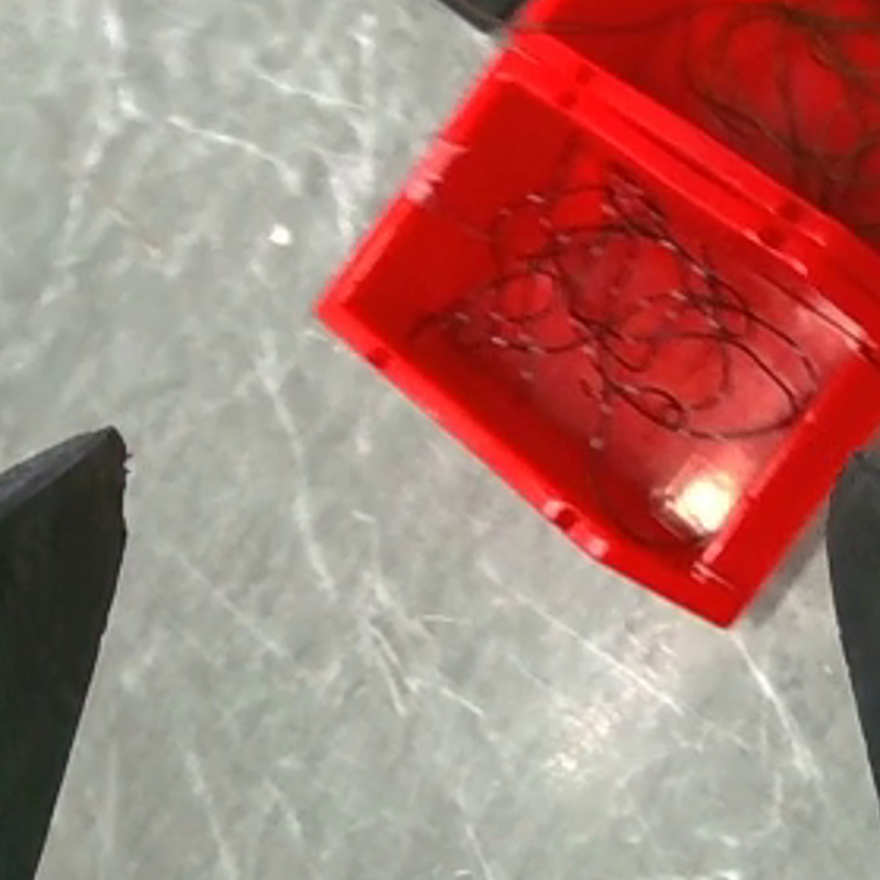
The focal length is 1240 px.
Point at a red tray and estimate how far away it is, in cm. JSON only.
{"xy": [698, 4], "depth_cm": 49.0}
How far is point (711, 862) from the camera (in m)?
0.440
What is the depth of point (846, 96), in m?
0.468
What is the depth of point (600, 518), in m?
0.403
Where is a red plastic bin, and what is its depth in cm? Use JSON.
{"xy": [663, 367], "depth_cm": 47.6}
